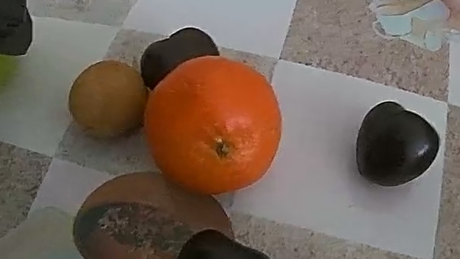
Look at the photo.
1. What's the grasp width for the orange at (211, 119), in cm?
3.8 centimeters.
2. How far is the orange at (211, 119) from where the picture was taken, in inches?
4.6 inches.
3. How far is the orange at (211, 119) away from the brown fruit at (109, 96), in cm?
4.1 centimeters.
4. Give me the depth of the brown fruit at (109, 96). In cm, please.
13.7 centimeters.
